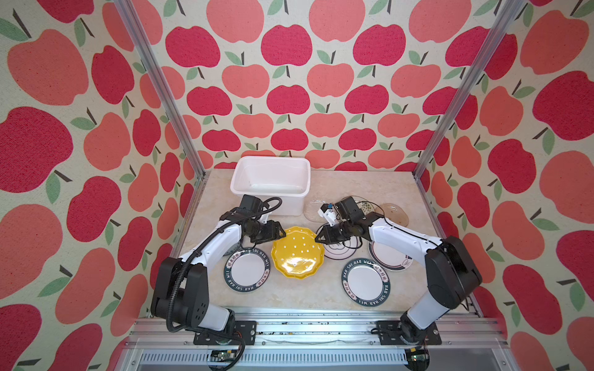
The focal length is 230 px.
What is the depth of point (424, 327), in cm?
61.7
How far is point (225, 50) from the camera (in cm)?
82.3
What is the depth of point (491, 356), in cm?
72.4
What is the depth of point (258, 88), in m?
0.934
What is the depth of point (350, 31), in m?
0.795
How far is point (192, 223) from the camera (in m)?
1.038
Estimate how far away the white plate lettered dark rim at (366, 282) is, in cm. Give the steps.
True size ≈ 18.0 cm
Endpoints: (350, 298), (382, 265)
Size in pixels = √((382 − 350)² + (298 − 265)²) = 46 px
Distance = focal length × true size ÷ size in pixels = 230 × 18.0 ÷ 46 = 90.0 cm
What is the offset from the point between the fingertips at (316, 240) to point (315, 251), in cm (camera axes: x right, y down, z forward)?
-0.7, 3.7, -2.4
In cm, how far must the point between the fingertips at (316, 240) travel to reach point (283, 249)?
13.0
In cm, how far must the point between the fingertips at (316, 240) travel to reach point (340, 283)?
18.3
